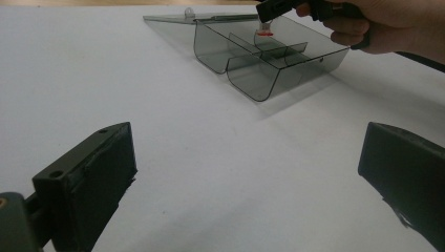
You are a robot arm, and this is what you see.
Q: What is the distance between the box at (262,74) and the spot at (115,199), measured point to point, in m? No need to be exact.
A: 0.18 m
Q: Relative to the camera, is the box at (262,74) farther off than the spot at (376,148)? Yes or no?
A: Yes
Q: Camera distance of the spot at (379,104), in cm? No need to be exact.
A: 31 cm
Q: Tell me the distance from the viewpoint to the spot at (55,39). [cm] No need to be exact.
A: 25 cm
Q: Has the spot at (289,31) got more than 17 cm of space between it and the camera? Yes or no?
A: Yes
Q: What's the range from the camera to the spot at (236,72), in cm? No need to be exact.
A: 25 cm
